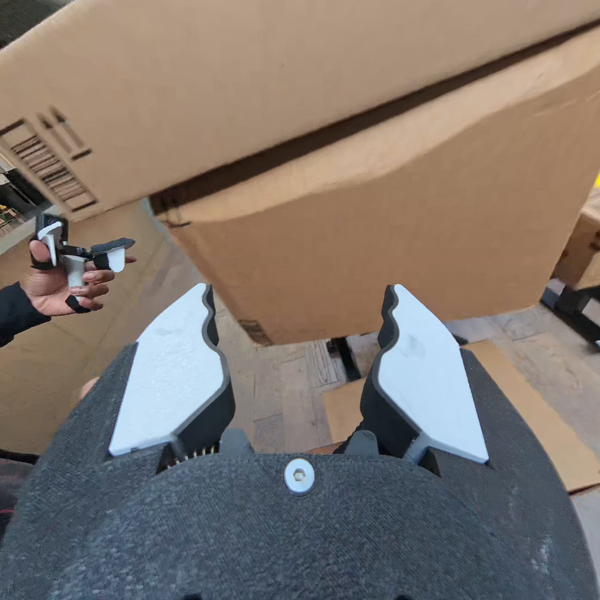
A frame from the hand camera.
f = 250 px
depth of the spot at (130, 62)
[a] 41.6 centimeters
[b] 19.2 centimeters
[c] 8.8 centimeters
[d] 4.1 centimeters
Answer: [b]
how far away is the spot at (200, 90) from the camera in this shot
[a] 20.4 centimeters
[b] 42.8 centimeters
Answer: [a]
How far into the scene is the spot at (523, 237), counting from the camera?
[a] 29.5 centimeters
[b] 50.7 centimeters
Answer: [a]
Between the spot at (134, 265) and the spot at (160, 296), what's the distance?
[a] 62.1 centimeters
[b] 123.8 centimeters
Answer: [a]
Find the distance between the spot at (160, 296) and the camera.
[a] 1199.8 centimeters
[b] 262.0 centimeters
[c] 560.6 centimeters
[d] 122.4 centimeters
Answer: [b]
What is the depth value of the spot at (518, 103)?
[a] 44.0 centimeters
[b] 20.6 centimeters
Answer: [b]
Guess how far the spot at (569, 399) is from the lens.
[a] 191.2 centimeters
[b] 49.3 centimeters
[c] 97.1 centimeters
[d] 376.5 centimeters
Answer: [c]
